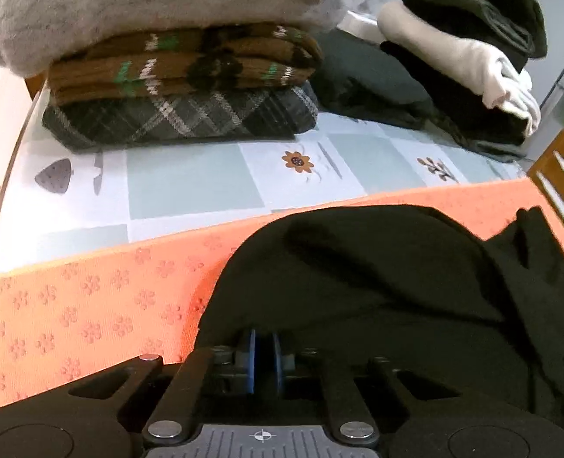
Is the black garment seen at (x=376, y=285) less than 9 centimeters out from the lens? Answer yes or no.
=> no
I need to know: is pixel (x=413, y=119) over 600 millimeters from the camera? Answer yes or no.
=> no
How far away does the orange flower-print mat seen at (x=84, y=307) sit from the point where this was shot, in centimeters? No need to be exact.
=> Estimated at 15 centimeters.
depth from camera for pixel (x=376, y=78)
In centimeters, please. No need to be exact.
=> It's about 36 centimeters away.
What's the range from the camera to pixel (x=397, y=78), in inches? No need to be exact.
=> Maybe 15 inches.
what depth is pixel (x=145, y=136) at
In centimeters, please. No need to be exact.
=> Around 23 centimeters.
